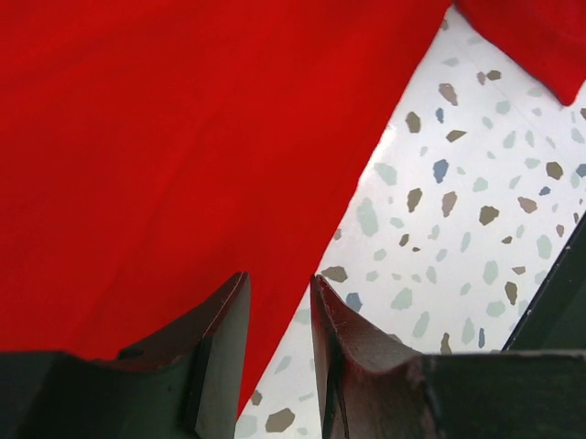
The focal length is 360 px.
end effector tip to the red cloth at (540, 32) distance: 30.7 centimeters
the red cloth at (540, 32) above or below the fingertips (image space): above
